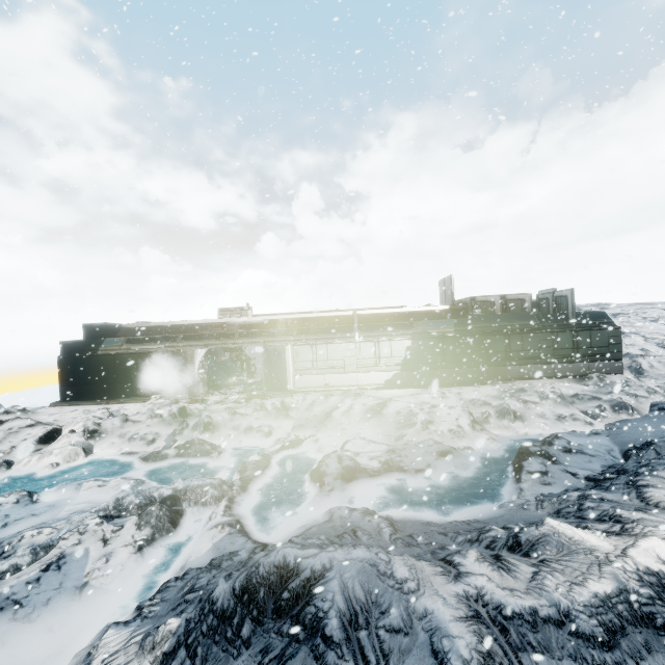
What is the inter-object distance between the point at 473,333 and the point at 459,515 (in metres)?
12.6

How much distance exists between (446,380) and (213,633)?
16468mm

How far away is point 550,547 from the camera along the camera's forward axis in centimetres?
481

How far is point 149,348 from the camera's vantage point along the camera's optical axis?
66.1 ft

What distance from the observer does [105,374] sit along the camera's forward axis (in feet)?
65.4

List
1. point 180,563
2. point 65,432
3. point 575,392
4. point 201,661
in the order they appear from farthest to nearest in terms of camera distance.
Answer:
point 575,392
point 65,432
point 180,563
point 201,661

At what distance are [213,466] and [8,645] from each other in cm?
682

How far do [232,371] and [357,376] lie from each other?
13438 mm

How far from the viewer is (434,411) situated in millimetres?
14078

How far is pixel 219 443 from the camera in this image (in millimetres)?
14023

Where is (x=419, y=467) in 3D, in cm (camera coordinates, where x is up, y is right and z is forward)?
(-426, 274, 1052)

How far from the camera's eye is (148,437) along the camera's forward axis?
46.4 feet

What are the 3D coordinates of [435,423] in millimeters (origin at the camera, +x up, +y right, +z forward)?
(-3661, 4164, 13391)

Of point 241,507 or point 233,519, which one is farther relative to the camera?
point 241,507

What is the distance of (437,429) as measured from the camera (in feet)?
42.8

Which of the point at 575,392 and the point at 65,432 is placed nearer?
the point at 65,432

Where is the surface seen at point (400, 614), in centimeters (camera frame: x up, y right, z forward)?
(-321, 78, 379)

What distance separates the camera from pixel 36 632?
18.0 feet

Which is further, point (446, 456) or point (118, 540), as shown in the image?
point (446, 456)

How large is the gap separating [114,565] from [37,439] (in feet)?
34.9

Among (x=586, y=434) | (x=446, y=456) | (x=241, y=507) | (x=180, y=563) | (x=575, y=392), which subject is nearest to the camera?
(x=180, y=563)

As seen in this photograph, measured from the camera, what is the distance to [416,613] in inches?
150

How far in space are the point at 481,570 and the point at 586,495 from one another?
14.8 ft
